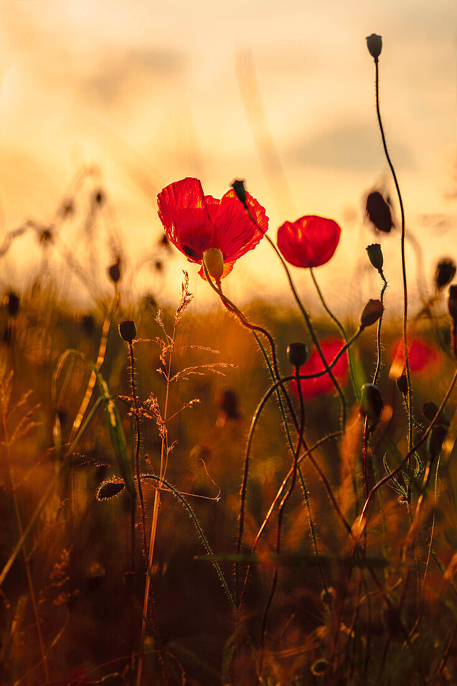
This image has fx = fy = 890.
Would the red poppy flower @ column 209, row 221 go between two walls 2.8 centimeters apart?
no
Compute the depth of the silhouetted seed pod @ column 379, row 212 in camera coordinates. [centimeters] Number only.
47.0
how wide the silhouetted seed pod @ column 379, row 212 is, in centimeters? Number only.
1.3
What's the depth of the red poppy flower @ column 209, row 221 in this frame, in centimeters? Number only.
50.0
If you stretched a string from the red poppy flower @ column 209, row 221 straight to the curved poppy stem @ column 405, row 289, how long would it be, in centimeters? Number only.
11.9
